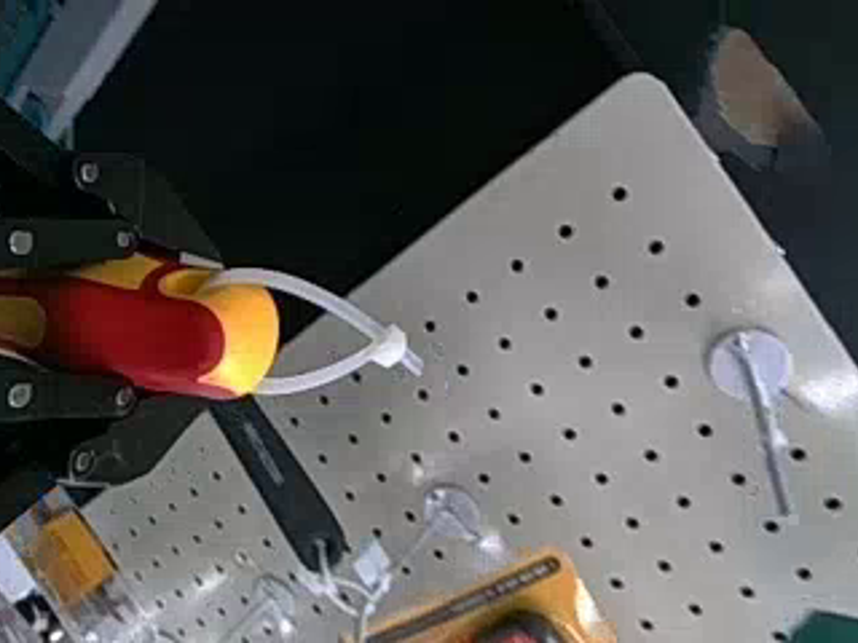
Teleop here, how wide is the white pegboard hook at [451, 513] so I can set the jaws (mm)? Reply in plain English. Around 31 mm, I'd say.
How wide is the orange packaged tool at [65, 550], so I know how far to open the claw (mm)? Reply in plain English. Around 31 mm across.
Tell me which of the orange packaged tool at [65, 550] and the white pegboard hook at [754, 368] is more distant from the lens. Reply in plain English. The orange packaged tool is further away.
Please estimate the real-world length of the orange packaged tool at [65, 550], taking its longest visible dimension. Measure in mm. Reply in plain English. It comes to about 45 mm.
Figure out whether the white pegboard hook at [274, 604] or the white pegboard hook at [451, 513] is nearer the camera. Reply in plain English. The white pegboard hook at [451, 513] is the nearer one.
